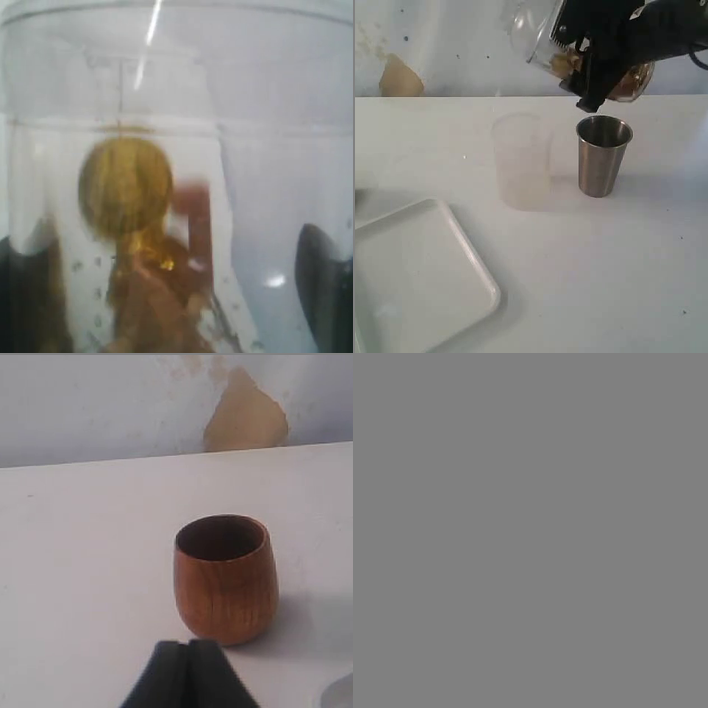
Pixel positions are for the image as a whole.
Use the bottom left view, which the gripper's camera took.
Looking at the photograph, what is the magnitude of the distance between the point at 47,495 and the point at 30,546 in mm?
122

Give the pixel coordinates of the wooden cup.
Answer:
(225, 576)

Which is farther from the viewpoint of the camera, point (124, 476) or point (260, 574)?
point (124, 476)

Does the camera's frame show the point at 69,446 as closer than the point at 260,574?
No

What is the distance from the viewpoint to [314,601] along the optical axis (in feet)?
1.413

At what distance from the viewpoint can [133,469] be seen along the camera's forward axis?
0.706m

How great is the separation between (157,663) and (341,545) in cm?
42.1

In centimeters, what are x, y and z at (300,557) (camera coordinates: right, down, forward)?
(11.0, 2.3, 48.6)

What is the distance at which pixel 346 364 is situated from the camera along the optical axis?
659 mm

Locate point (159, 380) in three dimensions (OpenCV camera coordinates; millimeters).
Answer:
(-21, -190, 692)

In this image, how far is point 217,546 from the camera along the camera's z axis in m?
0.413

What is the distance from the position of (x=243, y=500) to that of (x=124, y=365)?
0.238m

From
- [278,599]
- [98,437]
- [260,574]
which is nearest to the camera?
[260,574]

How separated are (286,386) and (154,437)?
0.598ft

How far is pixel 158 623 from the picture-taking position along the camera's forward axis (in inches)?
17.04

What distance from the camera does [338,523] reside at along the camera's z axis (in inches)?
20.81

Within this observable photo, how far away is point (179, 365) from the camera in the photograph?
67.9 centimetres

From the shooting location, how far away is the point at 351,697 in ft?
1.123
